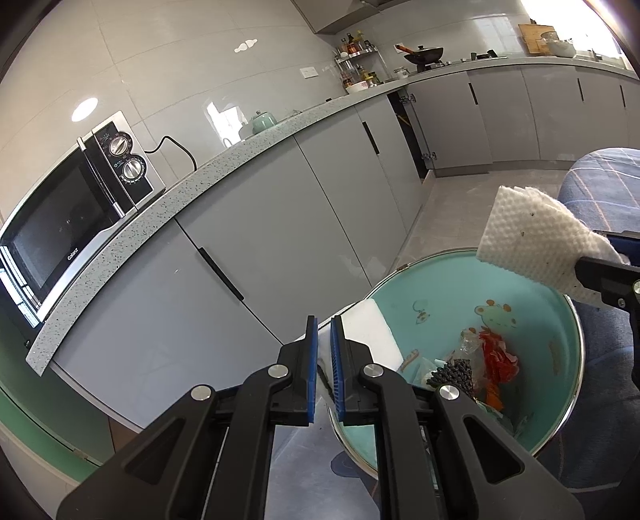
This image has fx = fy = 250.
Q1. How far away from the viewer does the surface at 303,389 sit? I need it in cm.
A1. 7.3 centimetres

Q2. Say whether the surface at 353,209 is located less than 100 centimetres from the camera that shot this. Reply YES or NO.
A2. YES

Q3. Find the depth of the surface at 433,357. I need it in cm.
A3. 30.3 centimetres

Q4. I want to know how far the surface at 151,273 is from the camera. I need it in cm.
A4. 39.0 centimetres

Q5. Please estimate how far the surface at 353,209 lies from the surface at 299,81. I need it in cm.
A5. 122.3 centimetres

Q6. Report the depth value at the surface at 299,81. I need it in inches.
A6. 53.9 inches

